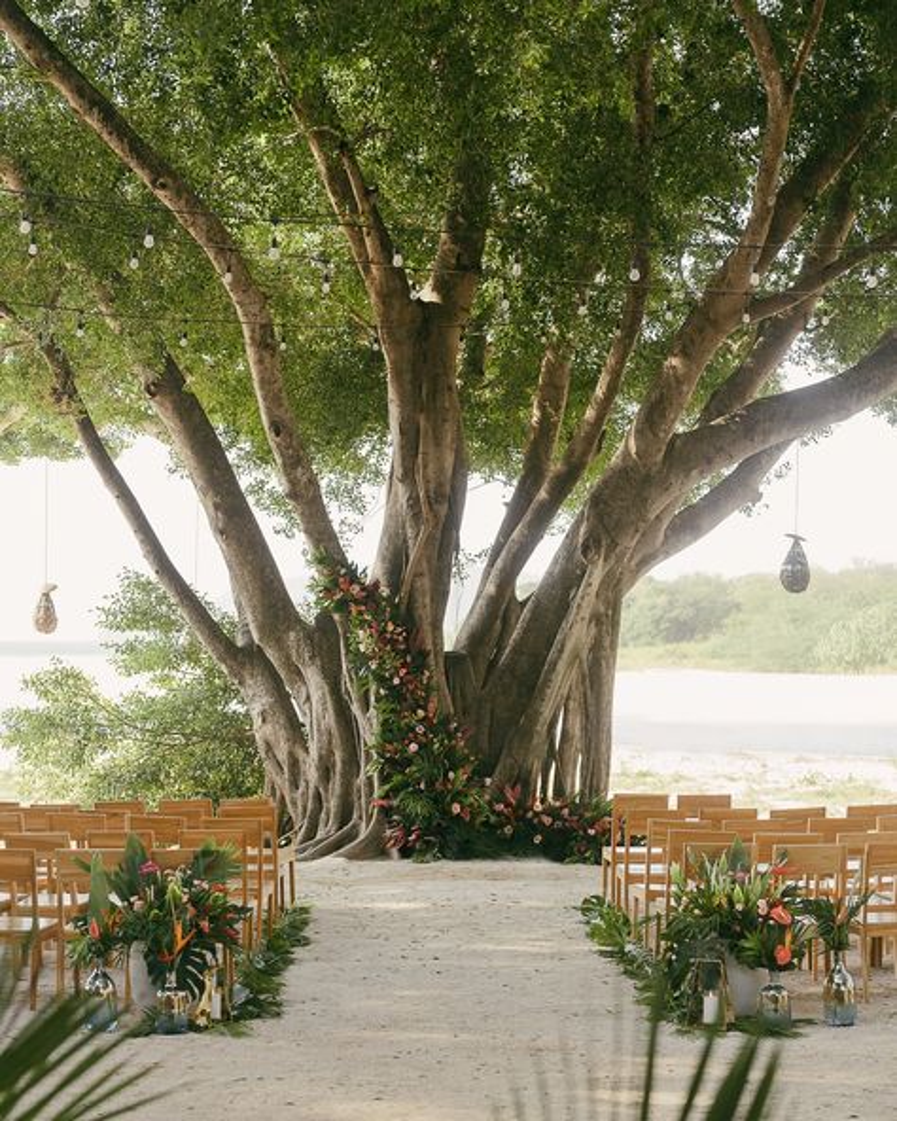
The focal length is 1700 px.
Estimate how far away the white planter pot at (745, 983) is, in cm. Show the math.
Edges: (733, 957), (733, 1018)
True size ≈ 30.6 cm
Size in the image = 1018 − 957 = 61 px
Distance from the camera = focal length × true size ÷ size in the image = 1700 × 30.6 ÷ 61 = 852.8 cm
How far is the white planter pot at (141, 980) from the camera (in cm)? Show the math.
Edges: (139, 942), (143, 1010)
True size ≈ 33.2 cm
Size in the image = √((143 − 139)² + (1010 − 942)²) = 68 px
Distance from the camera = focal length × true size ÷ size in the image = 1700 × 33.2 ÷ 68 = 830.0 cm
